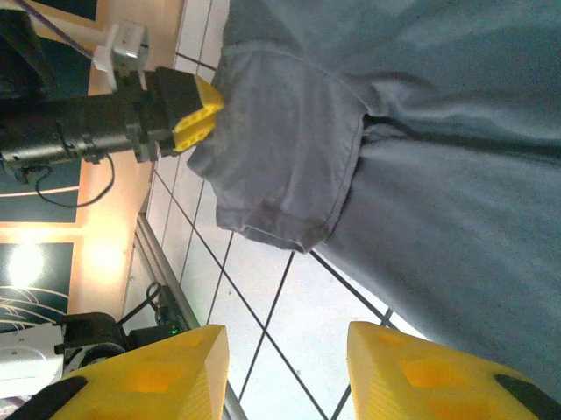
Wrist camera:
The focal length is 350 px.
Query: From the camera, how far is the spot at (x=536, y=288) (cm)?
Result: Somewhere near 15.2 centimetres.
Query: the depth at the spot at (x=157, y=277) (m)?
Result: Roughly 0.570 metres.
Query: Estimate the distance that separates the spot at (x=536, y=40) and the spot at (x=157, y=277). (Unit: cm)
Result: I'd say 55.5 centimetres.
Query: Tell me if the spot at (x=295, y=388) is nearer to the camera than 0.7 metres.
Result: Yes
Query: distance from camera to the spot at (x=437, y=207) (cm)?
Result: Roughly 19.0 centimetres from the viewpoint.
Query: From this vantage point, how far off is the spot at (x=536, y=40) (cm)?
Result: Approximately 15.5 centimetres.
